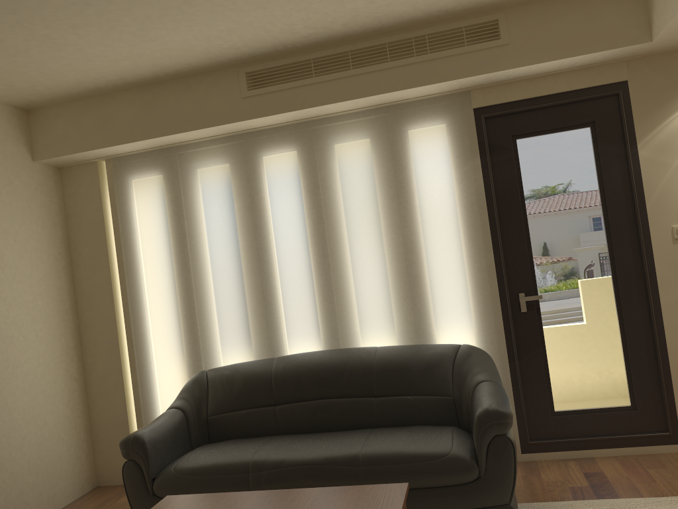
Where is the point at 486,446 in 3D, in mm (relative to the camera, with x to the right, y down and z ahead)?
(773, 1005, 3079)

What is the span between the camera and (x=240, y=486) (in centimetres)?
334

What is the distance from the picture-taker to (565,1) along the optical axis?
370 cm

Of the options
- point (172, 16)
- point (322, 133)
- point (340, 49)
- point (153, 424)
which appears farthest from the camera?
point (322, 133)

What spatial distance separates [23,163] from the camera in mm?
4412

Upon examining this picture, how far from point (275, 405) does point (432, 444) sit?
119 centimetres

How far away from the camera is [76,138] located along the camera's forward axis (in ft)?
14.6

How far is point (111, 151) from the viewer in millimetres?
4511

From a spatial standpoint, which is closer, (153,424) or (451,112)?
(153,424)

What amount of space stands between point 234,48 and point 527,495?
333 cm

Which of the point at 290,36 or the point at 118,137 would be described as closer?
the point at 290,36

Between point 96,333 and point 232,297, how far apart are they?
3.97 feet

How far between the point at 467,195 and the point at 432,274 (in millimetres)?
599

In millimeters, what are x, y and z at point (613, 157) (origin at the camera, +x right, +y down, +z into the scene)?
(1842, -651, 3940)

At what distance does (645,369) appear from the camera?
12.8ft

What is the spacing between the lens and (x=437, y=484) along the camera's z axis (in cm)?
312

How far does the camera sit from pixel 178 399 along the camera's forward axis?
4149mm

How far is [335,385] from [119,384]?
1.92 m

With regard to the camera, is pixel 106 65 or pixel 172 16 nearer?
pixel 172 16

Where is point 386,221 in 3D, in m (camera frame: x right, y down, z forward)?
(0.34, -0.24, 4.22)

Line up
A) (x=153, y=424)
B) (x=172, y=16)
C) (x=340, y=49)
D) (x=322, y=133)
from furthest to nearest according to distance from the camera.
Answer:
(x=322, y=133)
(x=340, y=49)
(x=153, y=424)
(x=172, y=16)

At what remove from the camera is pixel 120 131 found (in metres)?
4.36

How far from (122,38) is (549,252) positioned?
3.08 metres
